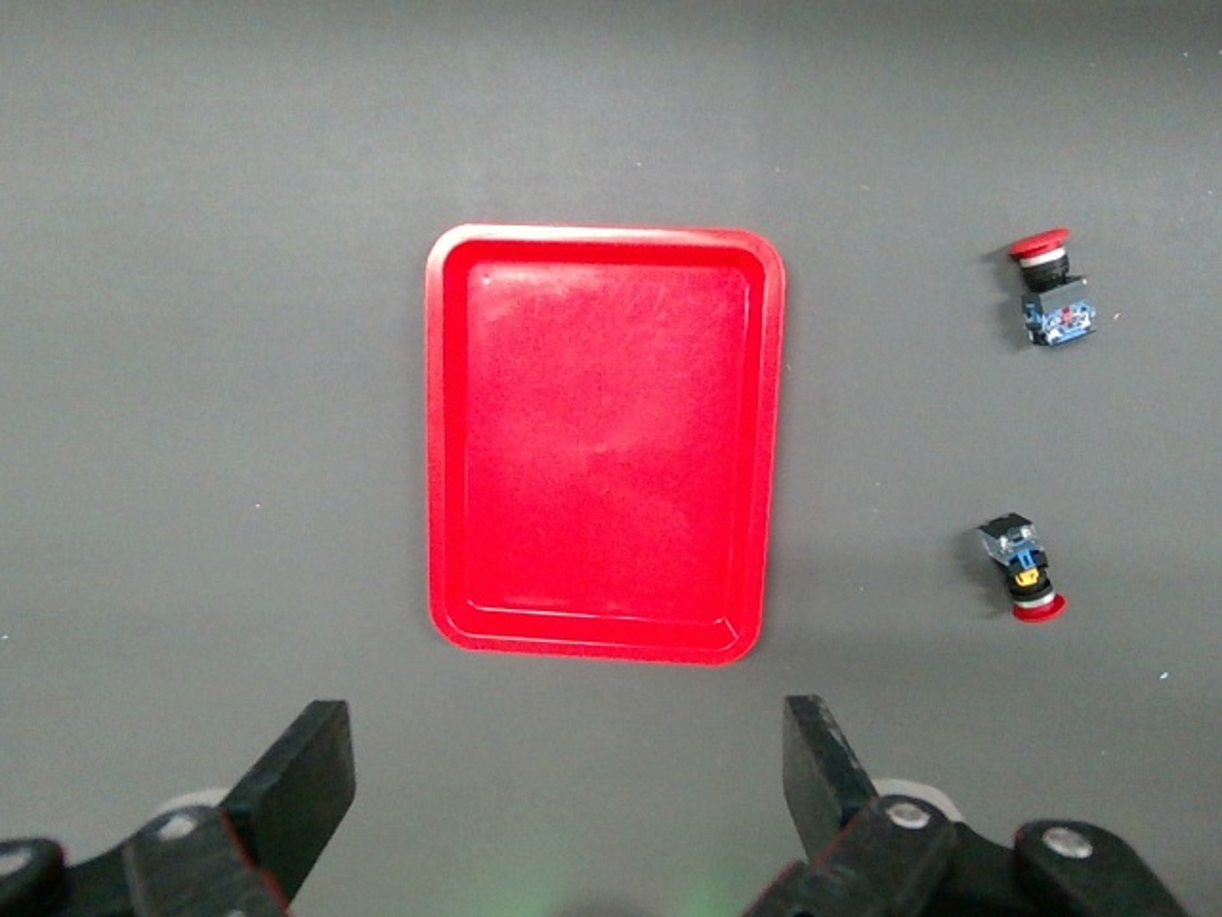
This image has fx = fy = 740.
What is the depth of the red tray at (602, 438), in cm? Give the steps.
Real size ≈ 33.4 cm
Edges: (598, 658), (607, 228)
Size in the image = sqrt((607 - 598)^2 + (658 - 228)^2) = 430 px
Depth = focal length * real size / size in the image = 740 * 33.4 / 430 = 57.5 cm
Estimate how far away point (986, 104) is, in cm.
52.7
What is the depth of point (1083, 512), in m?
0.57
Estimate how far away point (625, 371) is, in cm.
57.8
